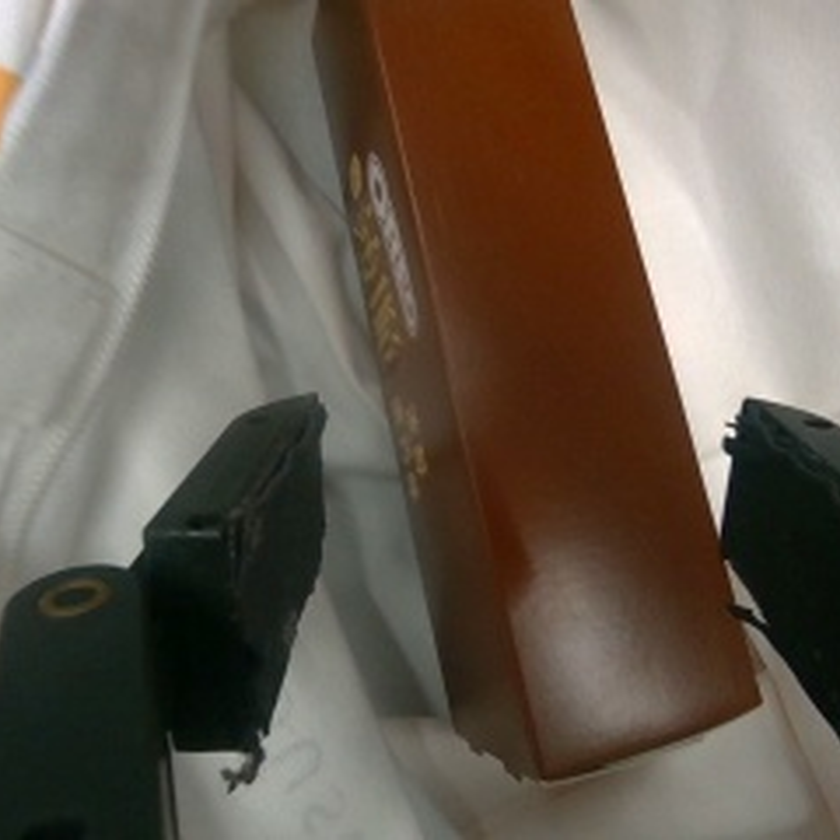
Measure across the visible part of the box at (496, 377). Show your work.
True span ≈ 6.4 cm
Opposite edges: (385, 402), (662, 342)
Apparent span = √((662 - 385)² + (402 - 342)²) = 283 px
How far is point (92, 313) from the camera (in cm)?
11.8
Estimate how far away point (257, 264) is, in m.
0.196
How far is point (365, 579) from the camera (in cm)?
19.3
